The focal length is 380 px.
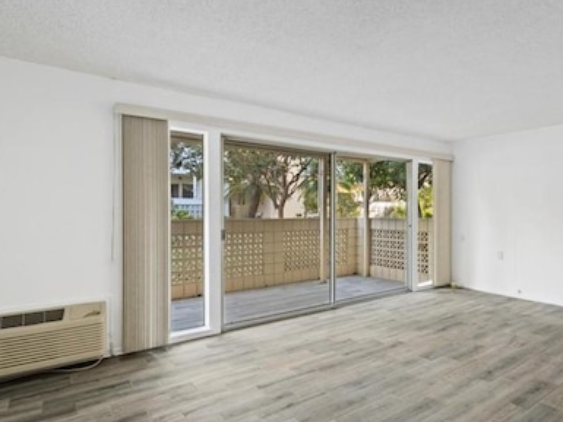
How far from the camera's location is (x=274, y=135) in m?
4.17

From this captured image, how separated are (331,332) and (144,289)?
5.79 feet

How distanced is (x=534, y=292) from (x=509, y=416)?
10.7ft

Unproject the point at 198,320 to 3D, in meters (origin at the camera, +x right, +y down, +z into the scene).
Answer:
(-0.87, 1.23, 4.48)

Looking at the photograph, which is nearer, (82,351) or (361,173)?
(82,351)

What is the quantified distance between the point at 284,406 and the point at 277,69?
7.98ft

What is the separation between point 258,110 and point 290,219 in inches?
109

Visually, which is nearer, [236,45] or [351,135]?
[236,45]

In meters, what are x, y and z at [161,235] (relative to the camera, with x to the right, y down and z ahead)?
(-1.02, 0.22, 3.65)

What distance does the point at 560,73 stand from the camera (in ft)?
8.74

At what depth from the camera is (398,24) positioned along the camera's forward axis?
2156 millimetres

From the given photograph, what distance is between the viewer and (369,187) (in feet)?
23.1

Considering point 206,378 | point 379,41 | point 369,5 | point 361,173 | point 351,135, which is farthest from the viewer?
point 361,173

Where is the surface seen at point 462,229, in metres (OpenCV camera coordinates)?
(2.91, 0.30, 5.57)

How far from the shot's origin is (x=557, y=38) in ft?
6.98

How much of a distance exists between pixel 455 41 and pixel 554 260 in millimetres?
3598

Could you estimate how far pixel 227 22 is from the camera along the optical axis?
236 cm

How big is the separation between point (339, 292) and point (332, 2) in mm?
4301

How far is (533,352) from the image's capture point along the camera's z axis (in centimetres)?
287

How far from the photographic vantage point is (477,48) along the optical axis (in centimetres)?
238

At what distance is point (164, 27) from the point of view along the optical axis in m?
2.50

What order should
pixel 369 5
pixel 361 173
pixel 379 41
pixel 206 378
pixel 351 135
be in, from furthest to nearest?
pixel 361 173, pixel 351 135, pixel 206 378, pixel 379 41, pixel 369 5

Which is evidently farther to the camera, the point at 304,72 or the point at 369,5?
the point at 304,72
